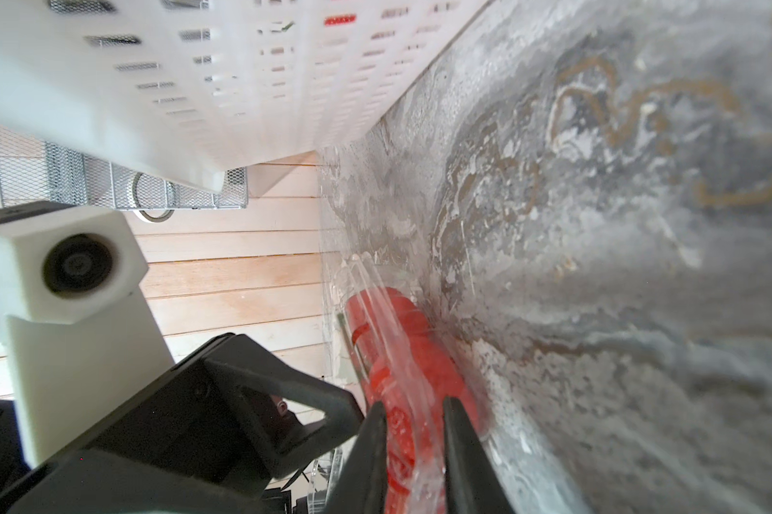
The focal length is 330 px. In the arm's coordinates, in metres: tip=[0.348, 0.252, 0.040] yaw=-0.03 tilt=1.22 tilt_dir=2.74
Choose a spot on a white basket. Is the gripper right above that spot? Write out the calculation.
White basket: at (180, 69)
Spot straight below the gripper: (503, 397)
Offset right in the image ≈ -0.021 m
Offset up in the image ≈ 0.091 m
Image right, in the arm's axes = (cos(yaw), sin(yaw)) = (cos(-0.03), sin(-0.03)) = (1.000, -0.030)
Image up, in the arm's axes = (-sin(yaw), cos(yaw)) = (0.030, 1.000)
Move = offset right × image right + offset up × image up = -0.021 × (1.000, -0.030) + 0.091 × (0.030, 1.000) = (-0.018, 0.092) m
Target = tip + move = (0.348, 0.252) + (-0.018, 0.092) = (0.330, 0.344) m
Distance to move = √((-0.018)² + 0.092²) = 0.094 m
Lined up (within 0.02 m)? 0.094 ≥ 0.02, so no
